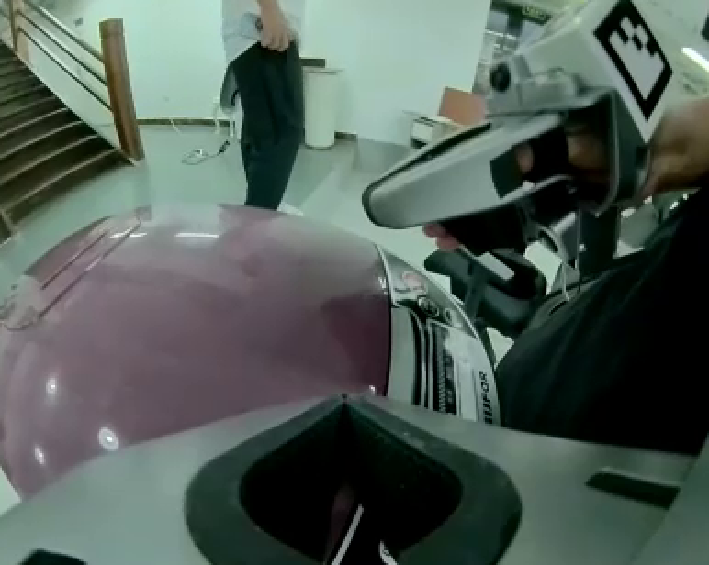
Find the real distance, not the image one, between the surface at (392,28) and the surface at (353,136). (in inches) about 45.6 inches
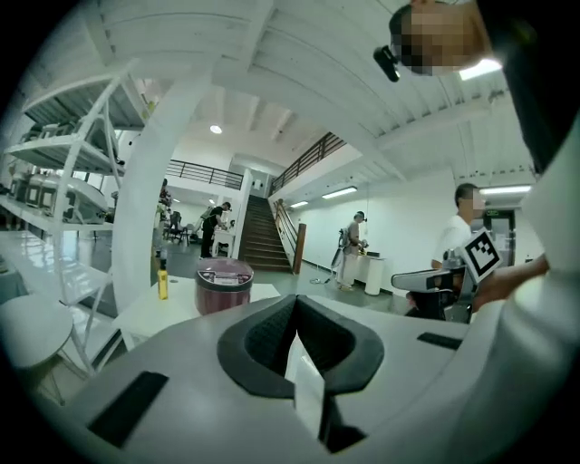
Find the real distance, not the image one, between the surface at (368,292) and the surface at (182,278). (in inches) about 114.4 inches
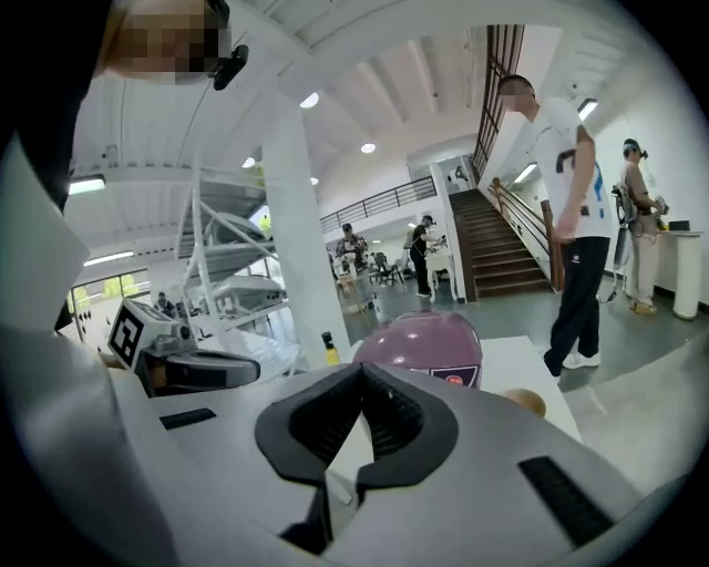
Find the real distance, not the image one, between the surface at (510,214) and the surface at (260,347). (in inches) about 197.7 inches
